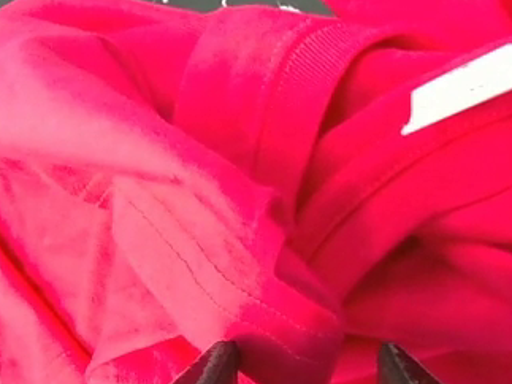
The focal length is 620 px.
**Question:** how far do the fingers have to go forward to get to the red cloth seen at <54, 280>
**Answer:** ~9.3cm

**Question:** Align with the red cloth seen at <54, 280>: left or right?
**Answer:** left

